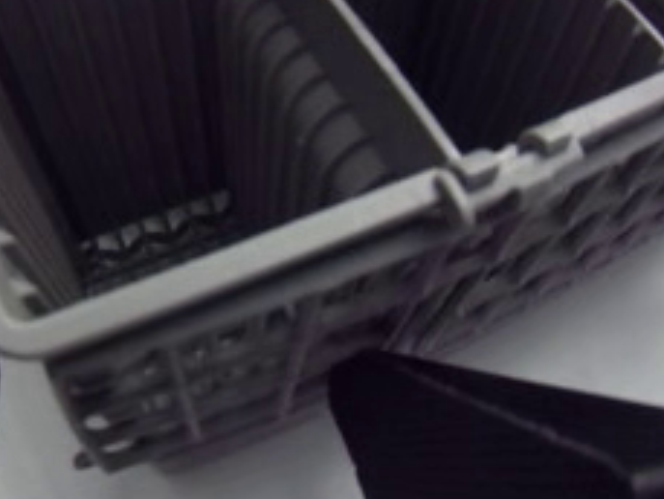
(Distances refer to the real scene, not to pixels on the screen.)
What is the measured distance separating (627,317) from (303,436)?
110 millimetres

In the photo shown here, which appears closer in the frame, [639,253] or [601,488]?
[601,488]

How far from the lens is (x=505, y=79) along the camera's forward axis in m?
0.157

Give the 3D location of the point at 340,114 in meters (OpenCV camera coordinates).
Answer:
(0.002, -0.022, 0.109)

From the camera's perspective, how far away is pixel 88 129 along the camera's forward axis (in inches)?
5.73

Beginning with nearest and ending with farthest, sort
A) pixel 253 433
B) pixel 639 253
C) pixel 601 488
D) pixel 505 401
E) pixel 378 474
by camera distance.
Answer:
pixel 601 488
pixel 505 401
pixel 378 474
pixel 253 433
pixel 639 253

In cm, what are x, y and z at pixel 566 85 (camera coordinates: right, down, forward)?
(5.4, -3.5, 13.9)

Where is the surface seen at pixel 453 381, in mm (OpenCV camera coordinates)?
(16, 17, 83)

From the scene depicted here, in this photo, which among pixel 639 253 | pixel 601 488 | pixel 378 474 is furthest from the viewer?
pixel 639 253

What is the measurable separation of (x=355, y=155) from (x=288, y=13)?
1.33 inches

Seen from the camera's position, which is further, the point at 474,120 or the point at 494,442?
the point at 474,120

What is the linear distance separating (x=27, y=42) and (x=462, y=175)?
93 mm

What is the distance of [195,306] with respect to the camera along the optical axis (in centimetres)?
6.6

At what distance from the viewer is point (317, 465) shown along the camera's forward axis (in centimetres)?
16.9

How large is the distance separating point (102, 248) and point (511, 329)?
12.3 cm

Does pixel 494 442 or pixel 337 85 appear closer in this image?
pixel 494 442

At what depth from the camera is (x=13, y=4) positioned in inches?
4.31

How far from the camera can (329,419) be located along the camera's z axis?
0.175m

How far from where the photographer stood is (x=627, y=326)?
0.647 feet

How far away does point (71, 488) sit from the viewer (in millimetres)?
157

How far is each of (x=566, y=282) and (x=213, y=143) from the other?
4.44 inches

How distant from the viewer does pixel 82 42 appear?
0.410 ft

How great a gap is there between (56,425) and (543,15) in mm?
160
